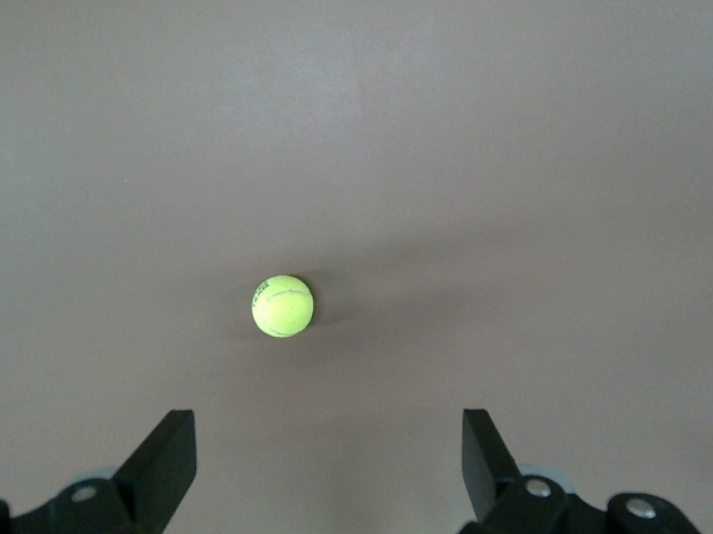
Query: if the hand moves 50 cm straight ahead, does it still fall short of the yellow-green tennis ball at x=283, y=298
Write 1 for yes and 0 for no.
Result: 0
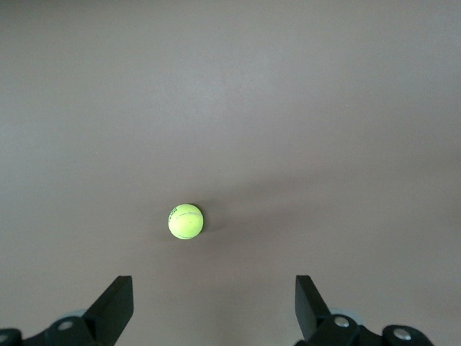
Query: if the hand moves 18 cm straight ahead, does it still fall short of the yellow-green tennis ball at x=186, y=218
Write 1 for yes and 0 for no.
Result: 1
